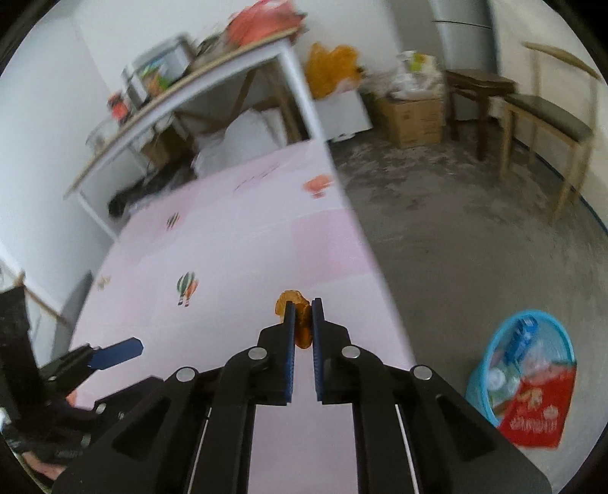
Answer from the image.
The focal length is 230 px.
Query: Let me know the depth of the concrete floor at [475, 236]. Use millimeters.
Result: 671 millimeters
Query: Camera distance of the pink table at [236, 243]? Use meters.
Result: 0.284 meters
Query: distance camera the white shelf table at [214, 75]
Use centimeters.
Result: 49.3 centimeters
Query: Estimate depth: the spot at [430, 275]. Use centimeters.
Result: 66.1 centimeters
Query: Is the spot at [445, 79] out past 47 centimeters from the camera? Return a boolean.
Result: true
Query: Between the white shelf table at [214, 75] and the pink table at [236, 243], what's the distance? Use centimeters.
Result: 55.8 centimeters
